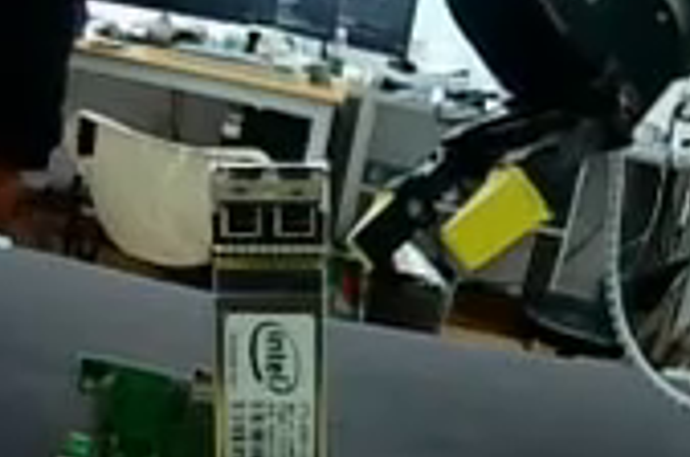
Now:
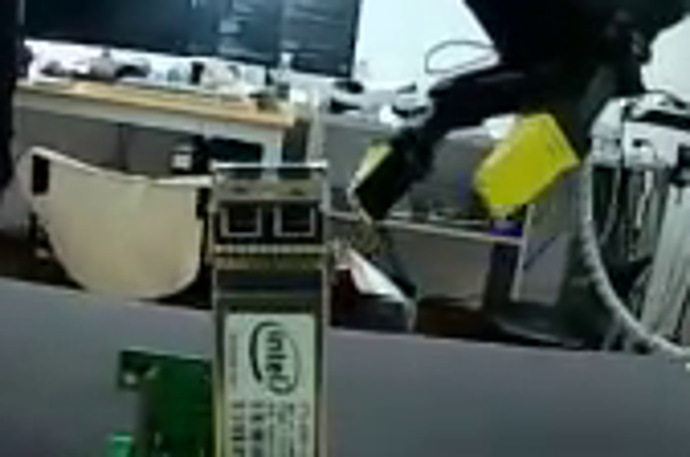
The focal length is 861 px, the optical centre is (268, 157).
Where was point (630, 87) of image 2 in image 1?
[628, 125]
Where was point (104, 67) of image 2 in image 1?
[160, 31]
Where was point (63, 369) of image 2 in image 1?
[75, 344]
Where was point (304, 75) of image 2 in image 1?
[359, 51]
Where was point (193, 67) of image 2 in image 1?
[250, 36]
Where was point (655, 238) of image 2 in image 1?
out of view
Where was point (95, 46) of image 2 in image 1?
[154, 9]
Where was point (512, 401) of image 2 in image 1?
[513, 409]
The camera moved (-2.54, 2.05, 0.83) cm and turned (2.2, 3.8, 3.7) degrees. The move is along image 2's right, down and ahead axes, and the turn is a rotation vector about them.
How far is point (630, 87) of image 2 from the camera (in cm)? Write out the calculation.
Match in image 1: (628, 125)
Lens distortion: too large to triangulate
Estimated depth ≈ 34.1 cm
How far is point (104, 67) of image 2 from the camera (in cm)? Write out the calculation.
Match in image 1: (160, 31)
Lens distortion: small
With the camera's turn undone = (160, 31) rotated by (-2.2, -3.8, -3.7) degrees = (95, 73)
Disparity in x = 95 - 104 = -9 px, too small to triangulate
Estimated depth ≈ 292.2 cm
